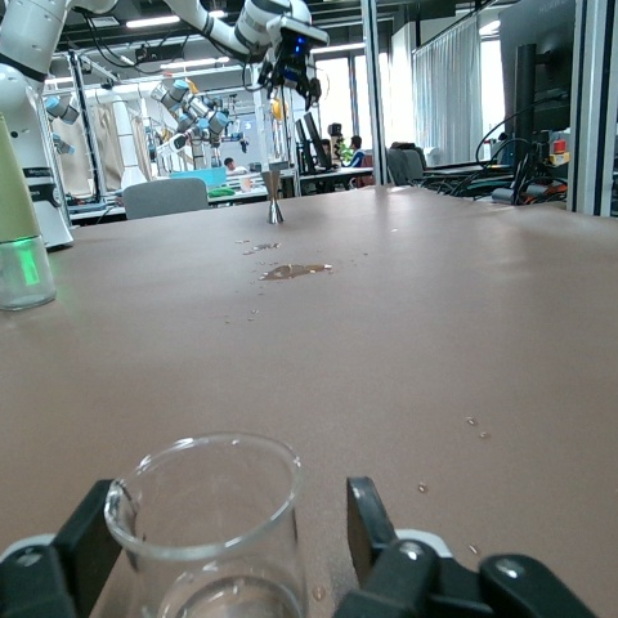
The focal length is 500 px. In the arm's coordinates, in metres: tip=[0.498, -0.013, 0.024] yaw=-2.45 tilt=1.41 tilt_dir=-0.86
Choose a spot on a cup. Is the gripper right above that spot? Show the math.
Cup: at (204, 515)
Going straight down, the gripper lands at: (248, 574)
Gap right in the image: about -0.015 m
Gap up in the image: about 0.012 m
Image right, in the arm's axes = (cos(yaw), sin(yaw)) = (cos(-2.45), sin(-2.45)) = (-0.770, -0.638)
Image up, in the arm's axes = (-sin(yaw), cos(yaw)) = (0.638, -0.770)
Move = gap right * image right + gap up * image up = -0.015 * (-0.770, -0.638) + 0.012 * (0.638, -0.770) = (0.019, 0.000) m
New position = tip + move = (0.498, -0.013) + (0.019, 0.000) = (0.517, -0.013) m
Distance to move = sqrt(0.019^2 + 0.000^2) = 0.019 m
Lined up (within 0.02 m)? 0.019 < 0.02, so yes
